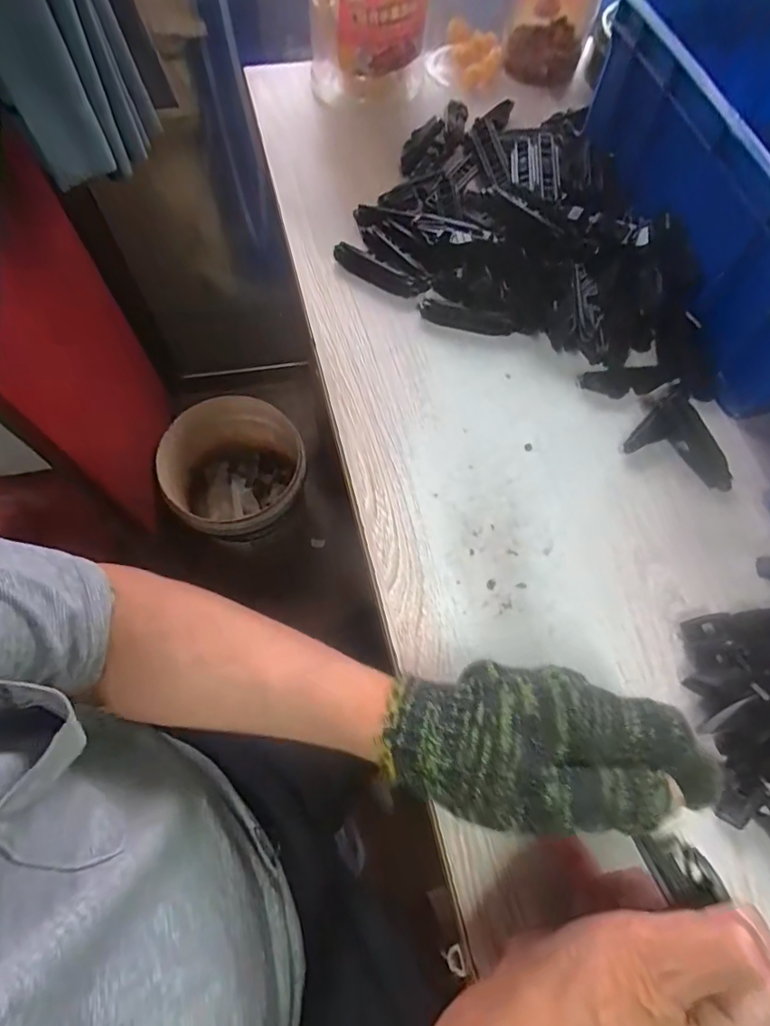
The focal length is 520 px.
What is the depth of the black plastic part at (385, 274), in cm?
44.5
